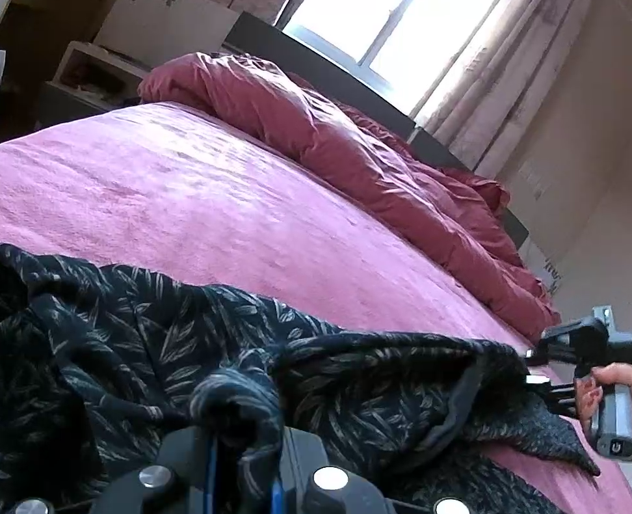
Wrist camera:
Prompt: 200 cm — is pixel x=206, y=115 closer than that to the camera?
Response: Yes

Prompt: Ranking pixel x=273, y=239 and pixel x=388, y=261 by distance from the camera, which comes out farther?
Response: Pixel x=388, y=261

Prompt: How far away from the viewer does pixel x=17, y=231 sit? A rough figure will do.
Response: About 17 cm

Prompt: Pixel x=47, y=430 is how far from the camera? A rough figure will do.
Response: About 9 cm

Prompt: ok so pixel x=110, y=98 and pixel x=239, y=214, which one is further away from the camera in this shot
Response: Pixel x=110, y=98

